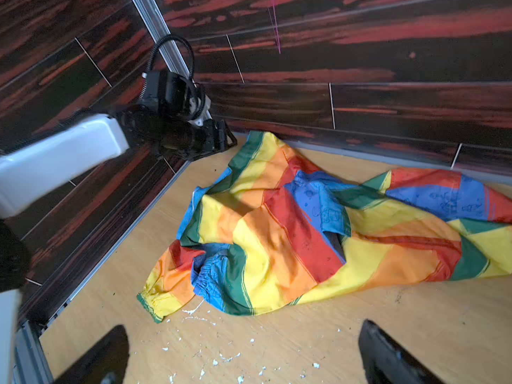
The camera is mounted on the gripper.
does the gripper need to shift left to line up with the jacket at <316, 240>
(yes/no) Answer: no
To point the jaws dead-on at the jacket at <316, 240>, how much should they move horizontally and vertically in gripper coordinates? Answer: 13.1 centimetres to the right and 13.7 centimetres down
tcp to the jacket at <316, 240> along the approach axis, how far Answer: 25.6 centimetres
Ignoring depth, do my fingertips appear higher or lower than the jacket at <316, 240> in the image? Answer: lower
